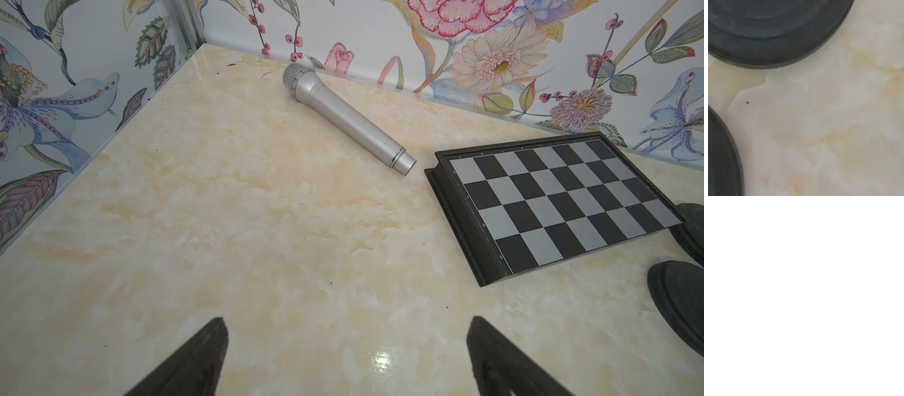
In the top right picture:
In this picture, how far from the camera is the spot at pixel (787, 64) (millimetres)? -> roughly 158 millimetres
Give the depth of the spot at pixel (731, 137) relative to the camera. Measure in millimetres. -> roughly 152 millimetres
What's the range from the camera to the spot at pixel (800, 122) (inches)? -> roughly 6.4 inches
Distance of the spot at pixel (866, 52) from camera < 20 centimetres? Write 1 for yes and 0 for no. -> 1
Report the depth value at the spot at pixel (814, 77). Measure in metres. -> roughly 0.165 metres
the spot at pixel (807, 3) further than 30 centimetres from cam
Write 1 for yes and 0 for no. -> 0
